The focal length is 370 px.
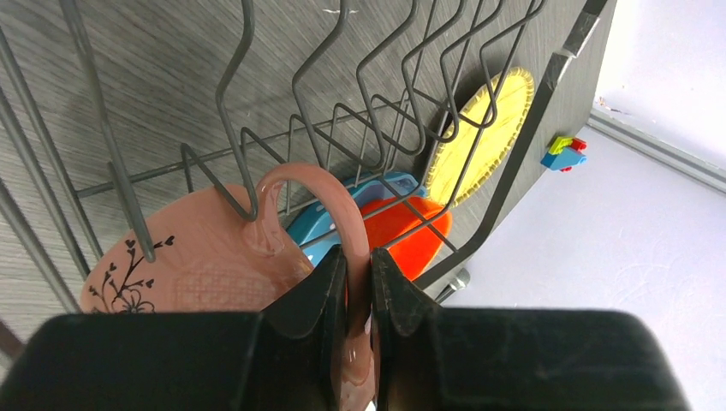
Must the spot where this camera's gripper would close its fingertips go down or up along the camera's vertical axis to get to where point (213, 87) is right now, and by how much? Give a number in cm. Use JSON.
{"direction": "up", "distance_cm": 8.0}

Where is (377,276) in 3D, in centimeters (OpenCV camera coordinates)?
(0.4, 2.0, 10.5)

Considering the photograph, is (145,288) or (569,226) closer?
(145,288)

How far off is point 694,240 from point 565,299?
0.249 metres

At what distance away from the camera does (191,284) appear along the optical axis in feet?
0.467

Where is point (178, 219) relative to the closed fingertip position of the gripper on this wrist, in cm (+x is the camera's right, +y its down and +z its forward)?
(-7.2, -1.3, 0.1)

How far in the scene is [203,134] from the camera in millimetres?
202

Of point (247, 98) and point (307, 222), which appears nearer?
point (247, 98)

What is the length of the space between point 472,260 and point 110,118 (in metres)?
0.781

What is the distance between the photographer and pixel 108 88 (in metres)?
0.158

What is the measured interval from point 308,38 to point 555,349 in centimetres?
21.4

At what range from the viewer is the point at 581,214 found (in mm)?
768

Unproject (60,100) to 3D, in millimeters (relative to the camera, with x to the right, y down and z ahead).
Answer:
(-124, -43, 150)

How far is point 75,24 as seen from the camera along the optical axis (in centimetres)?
13.7

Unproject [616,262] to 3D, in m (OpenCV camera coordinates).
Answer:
(0.500, 0.110, 0.722)

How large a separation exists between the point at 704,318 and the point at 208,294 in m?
0.847

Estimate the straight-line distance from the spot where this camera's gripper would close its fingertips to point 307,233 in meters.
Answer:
0.141

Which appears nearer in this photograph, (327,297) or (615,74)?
(327,297)

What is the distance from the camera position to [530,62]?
0.422 metres

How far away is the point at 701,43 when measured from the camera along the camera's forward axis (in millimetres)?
483

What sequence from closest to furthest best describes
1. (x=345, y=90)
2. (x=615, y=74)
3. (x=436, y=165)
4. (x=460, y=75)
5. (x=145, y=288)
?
(x=145, y=288)
(x=345, y=90)
(x=460, y=75)
(x=436, y=165)
(x=615, y=74)

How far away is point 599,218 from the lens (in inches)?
29.64

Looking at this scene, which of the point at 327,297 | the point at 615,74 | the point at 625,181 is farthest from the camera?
the point at 625,181

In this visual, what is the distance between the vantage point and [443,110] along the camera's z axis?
34.9 centimetres

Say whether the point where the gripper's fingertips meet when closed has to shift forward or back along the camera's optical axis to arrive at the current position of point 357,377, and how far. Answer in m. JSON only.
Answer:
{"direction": "back", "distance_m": 0.018}

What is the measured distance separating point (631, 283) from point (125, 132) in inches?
33.15
